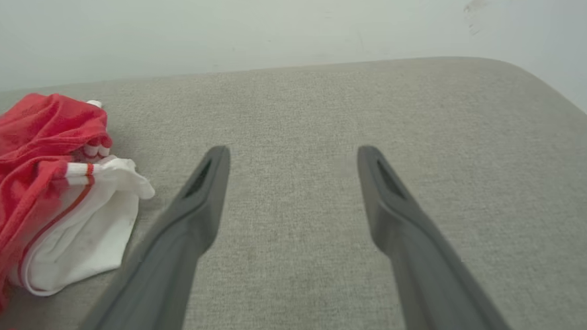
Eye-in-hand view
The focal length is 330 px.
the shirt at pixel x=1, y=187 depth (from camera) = 17.7 cm
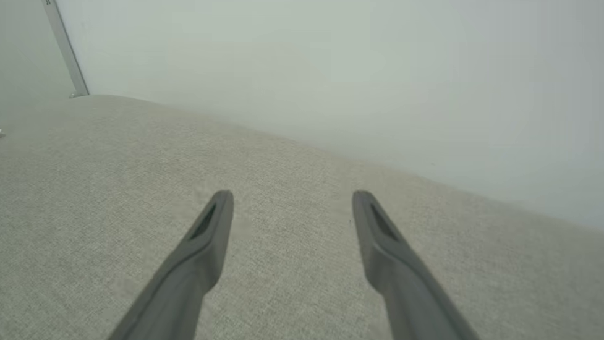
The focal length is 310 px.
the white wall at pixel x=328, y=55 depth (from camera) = 48.3 cm
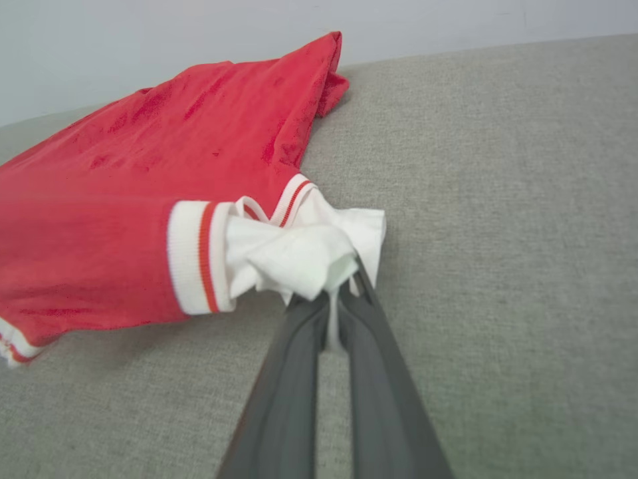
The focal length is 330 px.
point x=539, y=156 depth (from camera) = 17.6 cm
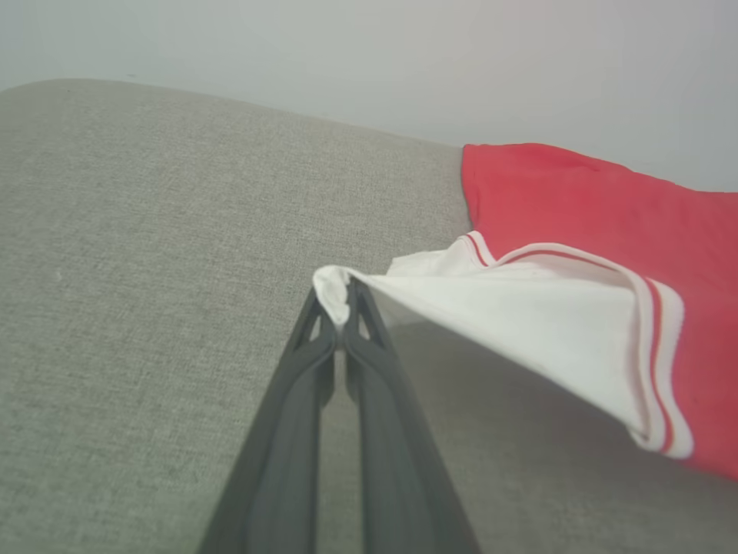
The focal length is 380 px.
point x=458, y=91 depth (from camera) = 48.7 cm
